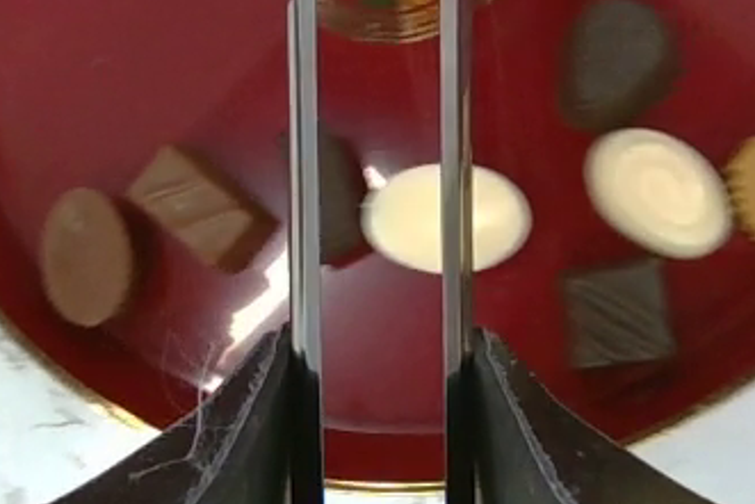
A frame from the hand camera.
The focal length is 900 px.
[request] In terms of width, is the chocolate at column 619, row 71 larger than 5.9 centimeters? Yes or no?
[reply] No
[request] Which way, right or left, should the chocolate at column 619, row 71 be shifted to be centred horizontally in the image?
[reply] left
